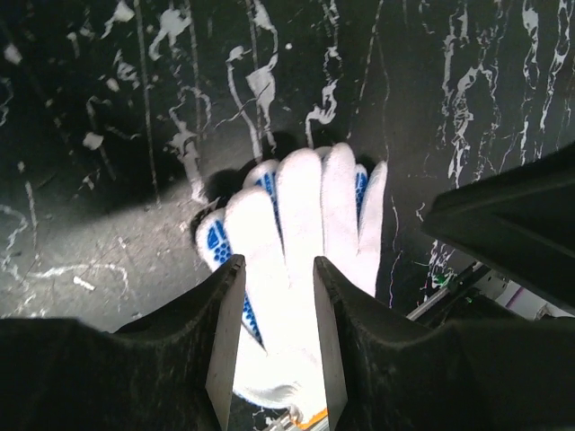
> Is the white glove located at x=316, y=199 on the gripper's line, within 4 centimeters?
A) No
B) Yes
B)
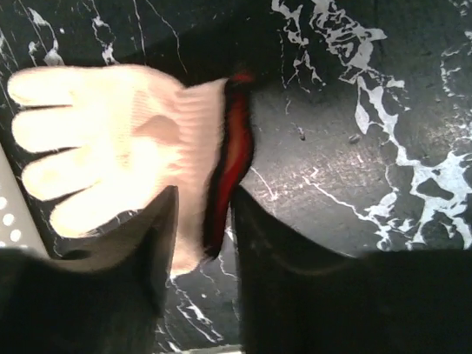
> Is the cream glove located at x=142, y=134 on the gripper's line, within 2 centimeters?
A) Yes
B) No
B)
